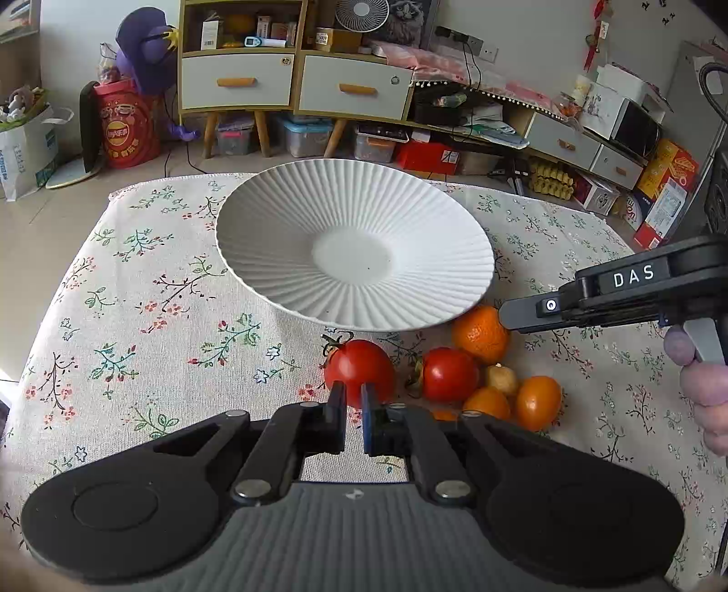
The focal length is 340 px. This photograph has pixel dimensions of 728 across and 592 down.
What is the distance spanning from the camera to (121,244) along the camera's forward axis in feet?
0.814

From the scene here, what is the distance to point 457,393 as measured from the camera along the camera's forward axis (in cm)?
18.2

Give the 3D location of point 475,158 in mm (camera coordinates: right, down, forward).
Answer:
(492, -620, 1209)

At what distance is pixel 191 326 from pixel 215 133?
1.068m

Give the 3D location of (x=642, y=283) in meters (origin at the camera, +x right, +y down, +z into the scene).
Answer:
(0.116, -0.011, 0.099)

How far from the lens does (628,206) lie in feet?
4.839

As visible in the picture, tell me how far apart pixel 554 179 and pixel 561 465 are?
168.8 cm

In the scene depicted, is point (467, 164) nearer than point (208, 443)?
No

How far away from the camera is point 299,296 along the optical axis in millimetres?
199

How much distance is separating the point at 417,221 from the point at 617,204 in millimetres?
1946

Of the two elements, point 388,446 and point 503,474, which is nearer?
point 503,474

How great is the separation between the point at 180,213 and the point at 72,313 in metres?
0.144

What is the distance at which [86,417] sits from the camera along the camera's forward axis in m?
0.149

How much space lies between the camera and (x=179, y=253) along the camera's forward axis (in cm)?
25.1

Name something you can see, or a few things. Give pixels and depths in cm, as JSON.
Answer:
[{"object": "red tomato", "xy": [360, 364], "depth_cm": 16.6}, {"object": "white ribbed plate", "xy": [355, 246], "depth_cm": 27.9}, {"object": "small brown fruit", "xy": [501, 378], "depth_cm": 19.4}]

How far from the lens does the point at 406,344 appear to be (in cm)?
22.9

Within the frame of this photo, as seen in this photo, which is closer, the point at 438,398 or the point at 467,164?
the point at 438,398

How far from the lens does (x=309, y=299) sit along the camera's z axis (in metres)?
0.201
